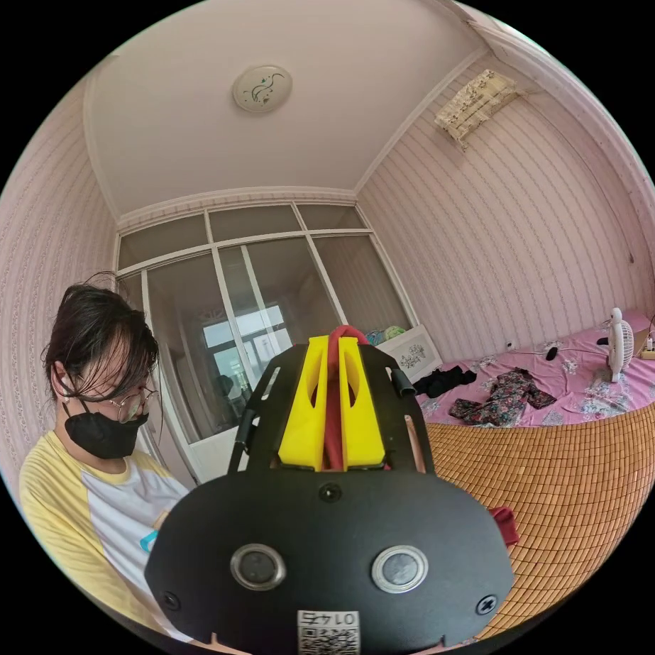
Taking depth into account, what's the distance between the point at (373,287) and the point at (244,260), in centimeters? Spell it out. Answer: one hundred fifty-eight centimetres
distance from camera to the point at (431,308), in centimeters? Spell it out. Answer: two hundred twenty-five centimetres
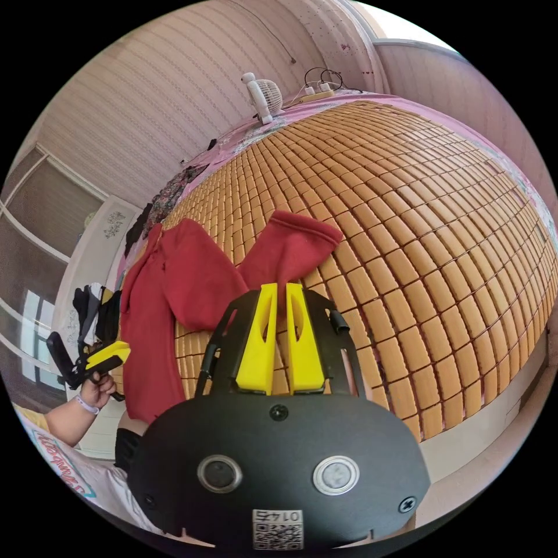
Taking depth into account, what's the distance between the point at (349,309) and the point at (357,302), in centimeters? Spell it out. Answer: one centimetre
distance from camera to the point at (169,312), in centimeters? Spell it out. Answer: thirty-four centimetres
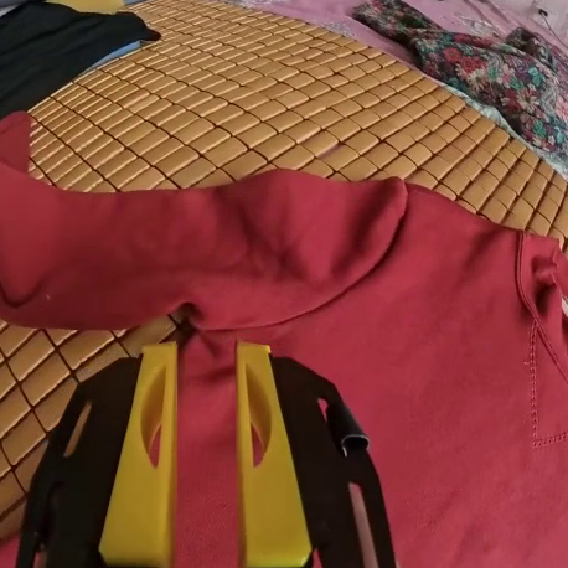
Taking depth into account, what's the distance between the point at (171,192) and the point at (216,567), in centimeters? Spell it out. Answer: twenty-eight centimetres
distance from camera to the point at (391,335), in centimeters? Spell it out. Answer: twenty-six centimetres
